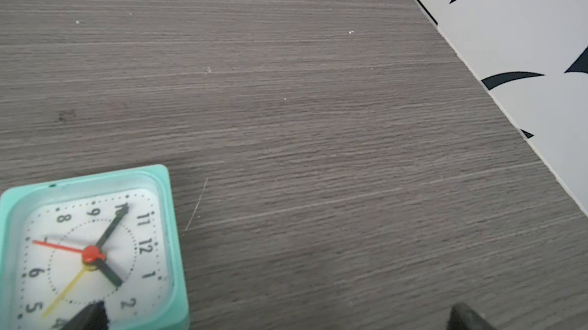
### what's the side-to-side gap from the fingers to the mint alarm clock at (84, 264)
0.071 metres to the left.

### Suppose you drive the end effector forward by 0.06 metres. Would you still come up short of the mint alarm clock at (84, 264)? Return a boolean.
False

